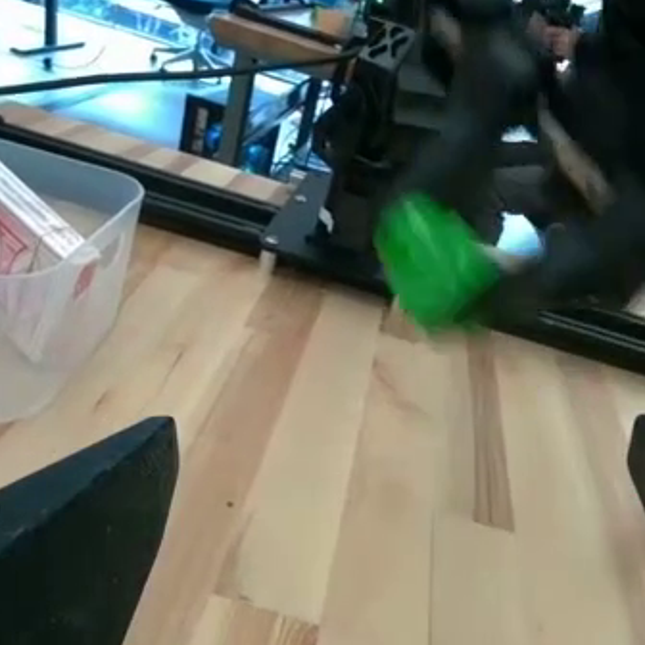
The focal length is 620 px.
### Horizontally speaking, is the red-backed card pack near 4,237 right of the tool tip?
no

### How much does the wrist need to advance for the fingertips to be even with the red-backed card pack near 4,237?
For the fingertips to be even with the red-backed card pack near 4,237, the arm must advance 202 millimeters.

